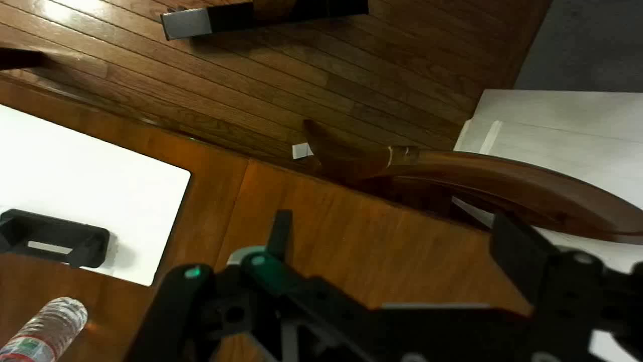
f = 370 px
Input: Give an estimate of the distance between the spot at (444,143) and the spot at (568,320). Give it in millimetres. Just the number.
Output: 1465
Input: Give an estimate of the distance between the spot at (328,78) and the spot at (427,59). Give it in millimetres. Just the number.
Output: 376
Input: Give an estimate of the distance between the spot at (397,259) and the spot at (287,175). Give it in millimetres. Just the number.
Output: 245
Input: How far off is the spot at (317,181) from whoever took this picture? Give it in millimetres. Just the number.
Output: 583
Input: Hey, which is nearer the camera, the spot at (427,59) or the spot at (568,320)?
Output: spot at (568,320)
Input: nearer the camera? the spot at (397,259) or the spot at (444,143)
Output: spot at (397,259)
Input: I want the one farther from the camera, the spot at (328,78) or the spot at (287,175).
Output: spot at (328,78)
